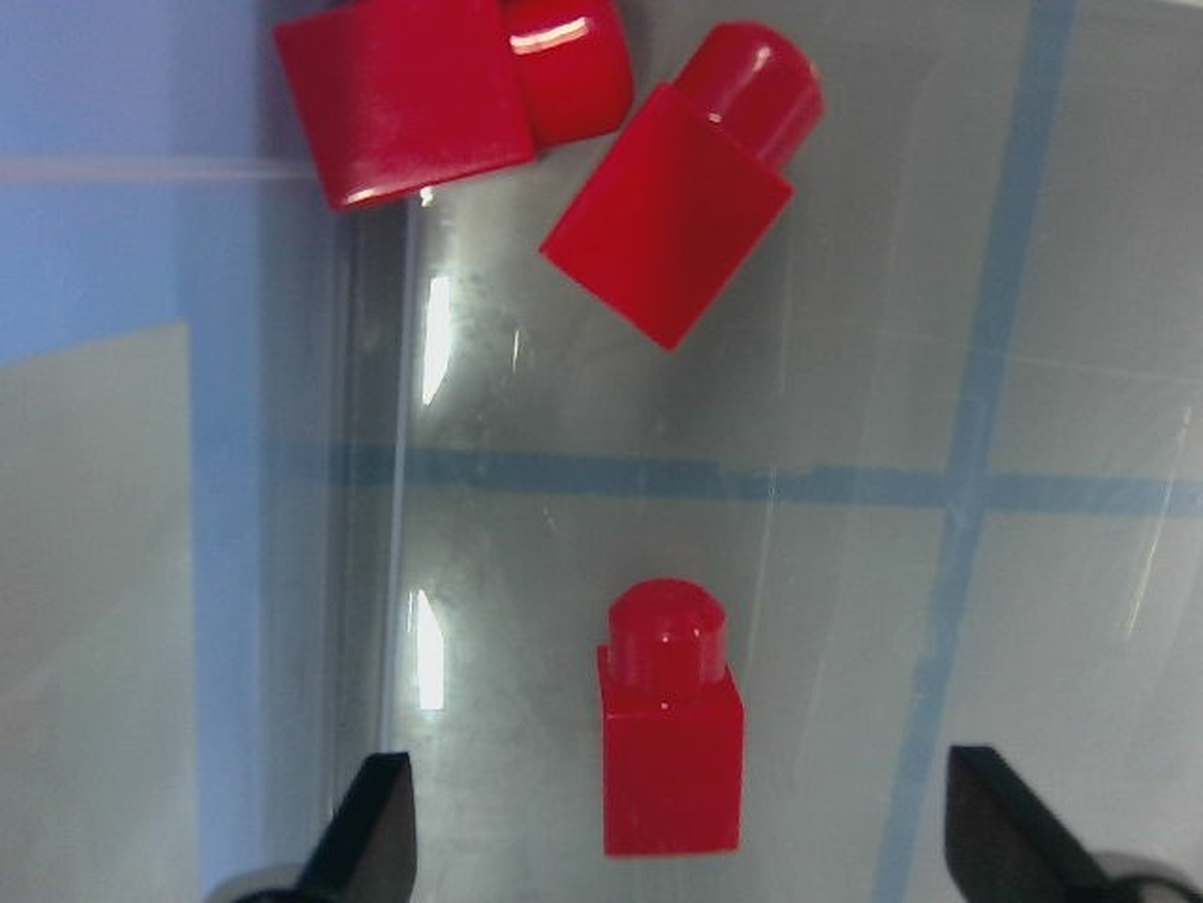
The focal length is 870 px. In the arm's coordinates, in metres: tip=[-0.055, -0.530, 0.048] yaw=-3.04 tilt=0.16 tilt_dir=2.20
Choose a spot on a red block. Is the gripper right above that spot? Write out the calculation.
Red block: pixel (670, 697)
Where the gripper would land: (653, 687)
Gap right in the image ≈ 0.004 m
Gap up in the image ≈ -0.002 m
Image right, in the arm's axes = (cos(yaw), sin(yaw)) = (cos(-3.04), sin(-3.04)) = (-0.995, -0.101)
Image up, in the arm's axes = (-sin(yaw), cos(yaw)) = (0.101, -0.995)
Move = gap right * image right + gap up * image up = 0.004 * (-0.995, -0.101) + (-0.002) * (0.101, -0.995) = (-0.004, 0.002) m
Target = tip + move = (-0.055, -0.530) + (-0.004, 0.002) = (-0.059, -0.528) m
Distance to move = sqrt((-0.004)^2 + 0.002^2) = 0.004 m
Lined up (within 0.02 m)? 0.004 < 0.02, so yes
